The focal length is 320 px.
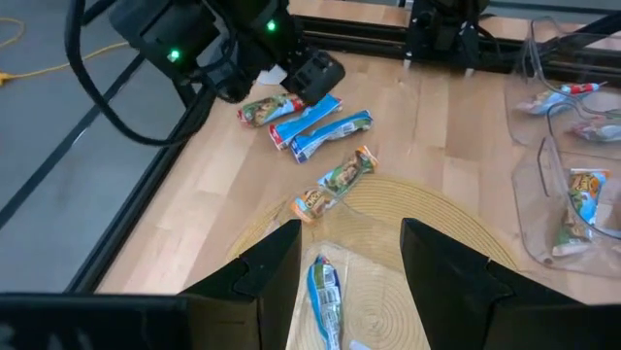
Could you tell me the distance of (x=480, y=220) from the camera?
15.69 inches

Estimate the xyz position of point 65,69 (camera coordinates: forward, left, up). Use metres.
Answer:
(2.065, 1.647, 0.719)

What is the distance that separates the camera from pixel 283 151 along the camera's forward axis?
473 millimetres

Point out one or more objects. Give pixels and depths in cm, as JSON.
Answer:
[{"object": "red-and-green bar", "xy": [264, 110], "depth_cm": 49.4}]

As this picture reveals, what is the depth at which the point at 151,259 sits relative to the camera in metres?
0.39

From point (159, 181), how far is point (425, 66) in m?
0.49

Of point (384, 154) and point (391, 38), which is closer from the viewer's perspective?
point (384, 154)

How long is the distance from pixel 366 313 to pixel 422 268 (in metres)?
0.29

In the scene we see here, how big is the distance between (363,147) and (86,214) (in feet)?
5.09

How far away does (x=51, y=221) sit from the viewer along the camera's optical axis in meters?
1.46

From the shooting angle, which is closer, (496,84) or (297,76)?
(297,76)

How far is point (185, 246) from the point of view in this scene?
0.39m

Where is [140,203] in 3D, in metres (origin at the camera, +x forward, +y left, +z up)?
(0.417, 0.231, -0.034)

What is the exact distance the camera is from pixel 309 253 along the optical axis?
14.97 inches

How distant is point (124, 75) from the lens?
6.516ft

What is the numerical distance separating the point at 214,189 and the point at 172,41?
21.8cm

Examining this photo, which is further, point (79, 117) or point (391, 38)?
point (79, 117)

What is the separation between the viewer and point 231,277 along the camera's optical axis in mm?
65
